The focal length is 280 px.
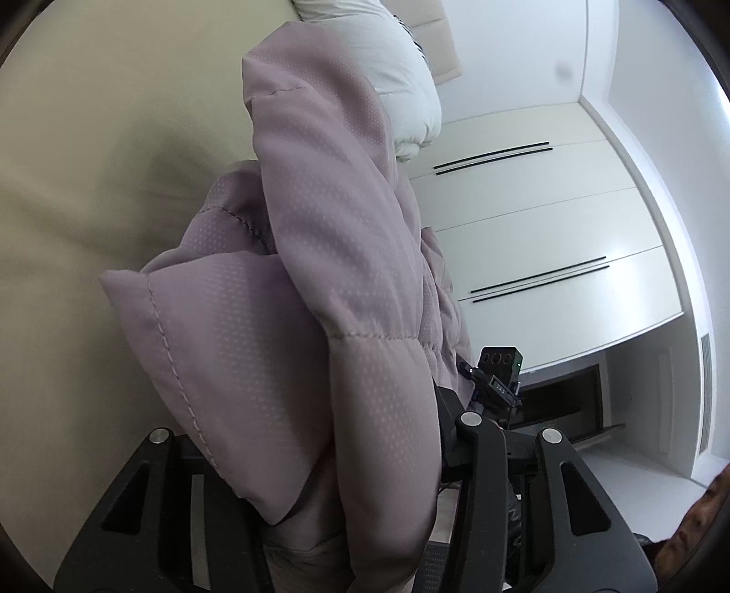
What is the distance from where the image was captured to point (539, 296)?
57.41 inches

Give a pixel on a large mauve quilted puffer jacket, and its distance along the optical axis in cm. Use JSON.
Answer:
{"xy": [328, 292], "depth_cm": 6.5}

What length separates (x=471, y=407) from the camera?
1.455ft

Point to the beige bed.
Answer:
(91, 191)

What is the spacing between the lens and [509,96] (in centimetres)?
158.4

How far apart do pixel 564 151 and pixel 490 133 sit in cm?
62.0

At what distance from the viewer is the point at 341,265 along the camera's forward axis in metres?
0.068

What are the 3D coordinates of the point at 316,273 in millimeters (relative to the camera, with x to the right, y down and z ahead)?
(-9, -5, 66)

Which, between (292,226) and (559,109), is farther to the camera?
(559,109)

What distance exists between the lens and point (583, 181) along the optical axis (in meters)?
1.424

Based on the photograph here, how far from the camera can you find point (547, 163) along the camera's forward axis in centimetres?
155.0

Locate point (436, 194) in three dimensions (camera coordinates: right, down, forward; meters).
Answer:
(0.559, -0.697, 1.829)

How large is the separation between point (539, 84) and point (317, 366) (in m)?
2.634

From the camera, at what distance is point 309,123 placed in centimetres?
7.3

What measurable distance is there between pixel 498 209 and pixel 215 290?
1933 mm

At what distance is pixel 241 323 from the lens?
0.220ft

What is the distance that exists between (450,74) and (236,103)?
1933mm

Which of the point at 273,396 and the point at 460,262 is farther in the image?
the point at 460,262

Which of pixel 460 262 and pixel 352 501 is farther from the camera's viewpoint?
pixel 460 262
